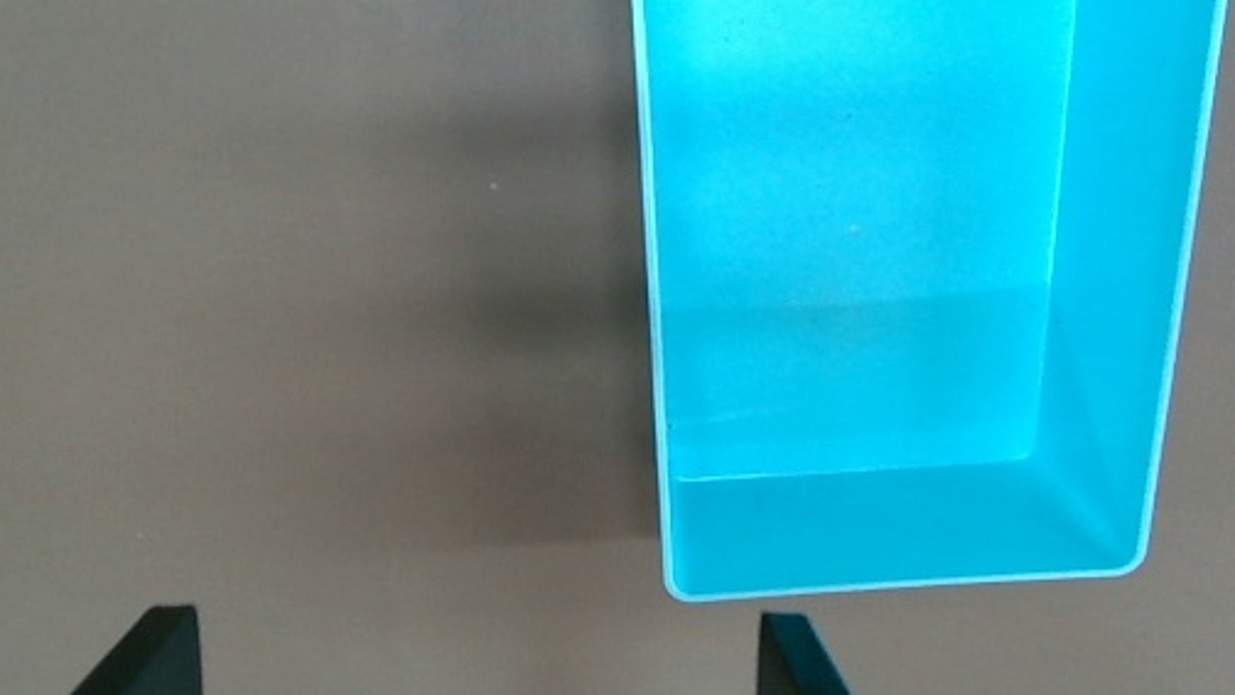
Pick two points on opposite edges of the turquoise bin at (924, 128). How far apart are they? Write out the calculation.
Physical size ≈ 25.4 cm
Edges: (649, 262), (1191, 232)
Size in pixels = sqrt((1191 - 649)^2 + (262 - 232)^2) = 543 px
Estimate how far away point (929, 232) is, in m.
0.520
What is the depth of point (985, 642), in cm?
60.8
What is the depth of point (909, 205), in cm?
51.5
